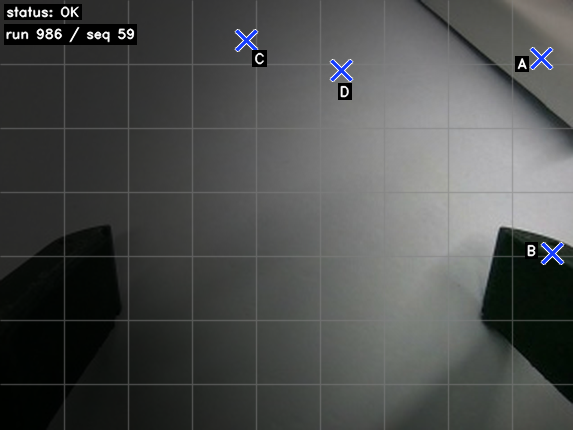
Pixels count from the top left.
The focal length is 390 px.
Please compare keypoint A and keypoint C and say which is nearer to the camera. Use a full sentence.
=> Between keypoint A and keypoint C, the one that comes first in depth is keypoint A.
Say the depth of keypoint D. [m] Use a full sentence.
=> Keypoint D has a depth from the camera of 0.135 m.
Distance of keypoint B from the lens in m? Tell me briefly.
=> Keypoint B lies at roughly 0.069 m from the camera.
